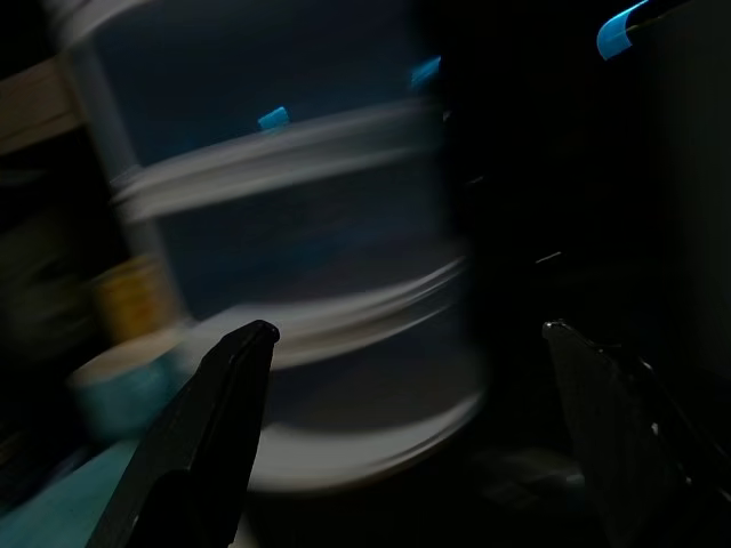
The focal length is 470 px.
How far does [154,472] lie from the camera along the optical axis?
6.5 centimetres

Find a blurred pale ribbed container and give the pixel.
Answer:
[298, 263]

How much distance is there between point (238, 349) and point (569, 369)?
0.219ft

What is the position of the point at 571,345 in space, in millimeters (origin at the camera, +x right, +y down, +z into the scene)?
(41, 14, 94)

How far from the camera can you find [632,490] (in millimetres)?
73

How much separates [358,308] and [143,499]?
27.9 centimetres

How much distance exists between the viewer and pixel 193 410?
73 mm

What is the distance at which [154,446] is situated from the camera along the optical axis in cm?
6.9

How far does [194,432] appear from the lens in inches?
2.73

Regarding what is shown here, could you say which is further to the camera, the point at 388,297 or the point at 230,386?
the point at 388,297

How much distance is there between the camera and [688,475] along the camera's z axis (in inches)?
2.44

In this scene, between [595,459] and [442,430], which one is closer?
[595,459]

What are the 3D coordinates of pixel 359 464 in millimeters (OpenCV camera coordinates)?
(-7, 139, 340)

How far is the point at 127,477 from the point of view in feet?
0.214

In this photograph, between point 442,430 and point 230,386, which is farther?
point 442,430

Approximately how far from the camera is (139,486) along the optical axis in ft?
0.207
